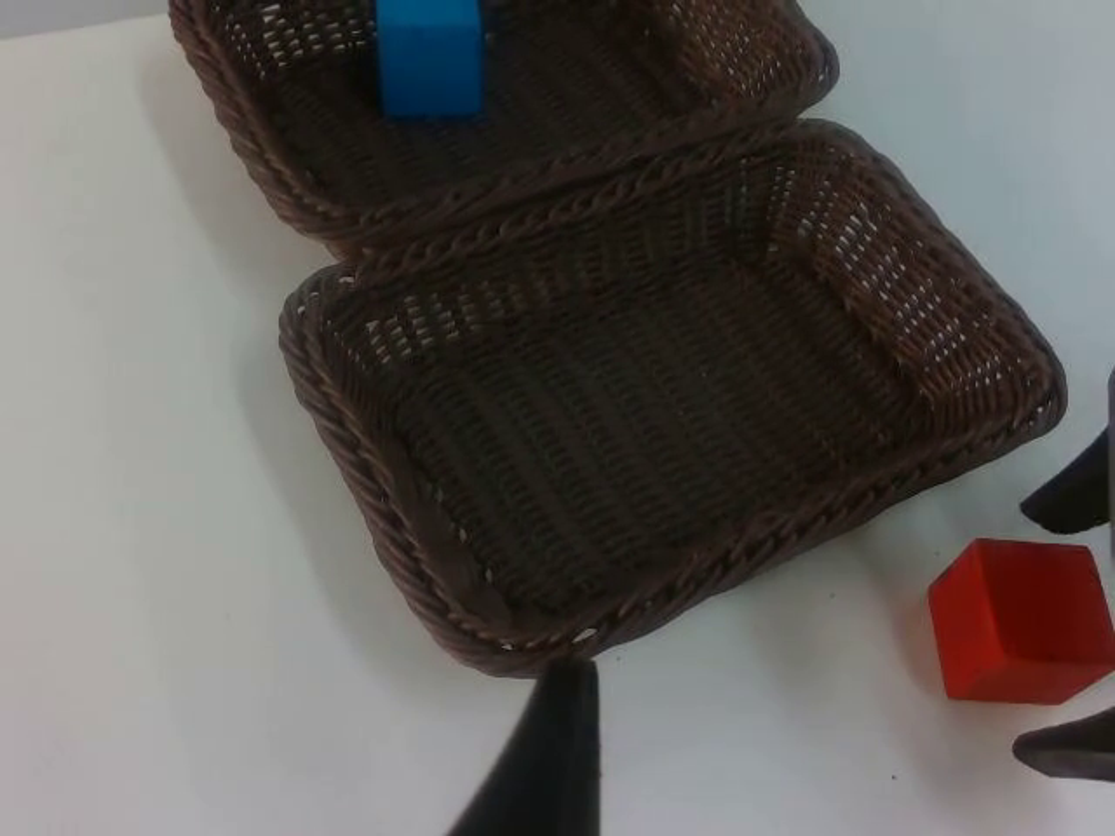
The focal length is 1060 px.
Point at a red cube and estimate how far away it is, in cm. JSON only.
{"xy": [1023, 619], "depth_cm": 40.6}
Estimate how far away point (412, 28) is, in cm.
51.4
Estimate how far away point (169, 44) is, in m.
0.593
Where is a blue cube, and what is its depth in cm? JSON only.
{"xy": [427, 53], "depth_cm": 52.5}
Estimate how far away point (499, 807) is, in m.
0.083
